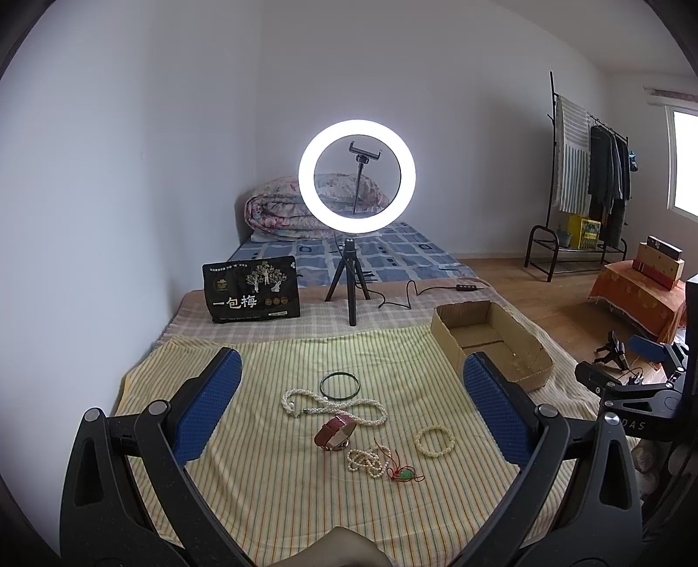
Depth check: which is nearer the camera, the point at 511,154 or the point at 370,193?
the point at 370,193
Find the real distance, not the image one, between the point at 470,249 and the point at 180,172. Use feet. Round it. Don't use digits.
seven feet
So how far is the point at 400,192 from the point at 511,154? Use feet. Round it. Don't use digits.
six feet
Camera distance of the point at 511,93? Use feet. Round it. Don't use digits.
five feet
